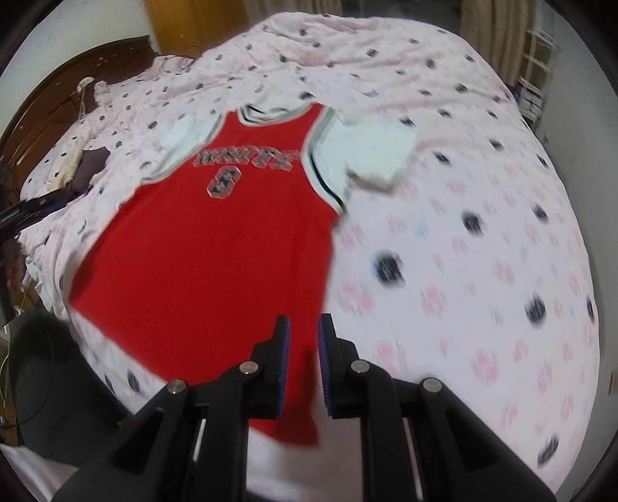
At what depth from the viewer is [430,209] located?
0.229 m

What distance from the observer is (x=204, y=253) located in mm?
222

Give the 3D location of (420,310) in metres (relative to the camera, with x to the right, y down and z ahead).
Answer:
(0.096, 0.040, 0.175)

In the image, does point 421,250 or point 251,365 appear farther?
point 421,250

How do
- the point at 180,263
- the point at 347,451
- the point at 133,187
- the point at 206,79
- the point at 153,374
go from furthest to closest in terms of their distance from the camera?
the point at 206,79 > the point at 133,187 > the point at 180,263 > the point at 153,374 > the point at 347,451

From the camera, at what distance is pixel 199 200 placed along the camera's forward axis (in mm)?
262

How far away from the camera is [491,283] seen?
0.173 m

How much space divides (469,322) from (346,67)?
676 mm

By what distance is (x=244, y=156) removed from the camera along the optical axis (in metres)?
0.294

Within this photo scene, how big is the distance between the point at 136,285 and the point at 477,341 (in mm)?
334

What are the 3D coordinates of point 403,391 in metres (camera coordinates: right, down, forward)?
(0.032, 0.042, 0.064)

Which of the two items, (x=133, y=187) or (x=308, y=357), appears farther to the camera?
(x=133, y=187)

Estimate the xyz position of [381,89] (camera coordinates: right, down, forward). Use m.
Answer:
(0.170, -0.368, 0.395)

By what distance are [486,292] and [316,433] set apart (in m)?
0.187

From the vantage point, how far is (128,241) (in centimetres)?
25.1

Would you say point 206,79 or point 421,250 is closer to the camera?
point 421,250

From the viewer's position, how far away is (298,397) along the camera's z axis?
0.154m

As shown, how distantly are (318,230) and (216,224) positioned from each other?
0.353 ft

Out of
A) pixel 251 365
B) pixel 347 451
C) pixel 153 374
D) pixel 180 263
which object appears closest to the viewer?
pixel 251 365

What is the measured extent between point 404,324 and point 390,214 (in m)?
0.117

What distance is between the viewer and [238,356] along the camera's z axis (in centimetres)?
17.3

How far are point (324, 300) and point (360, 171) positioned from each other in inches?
5.93

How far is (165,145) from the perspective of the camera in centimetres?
34.6
